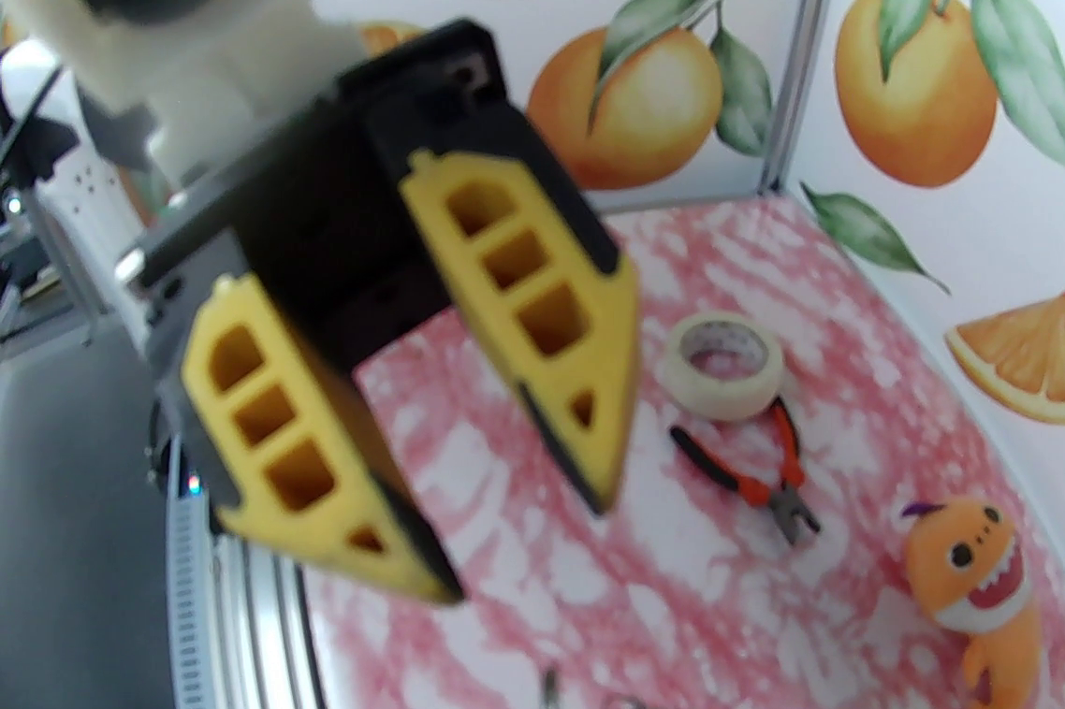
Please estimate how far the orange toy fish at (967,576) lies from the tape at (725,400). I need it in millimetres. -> 265 mm.
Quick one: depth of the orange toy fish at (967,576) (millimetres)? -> 399 mm.
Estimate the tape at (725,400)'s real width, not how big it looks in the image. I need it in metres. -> 0.11 m.
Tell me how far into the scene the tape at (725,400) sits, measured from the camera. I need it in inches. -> 21 in.
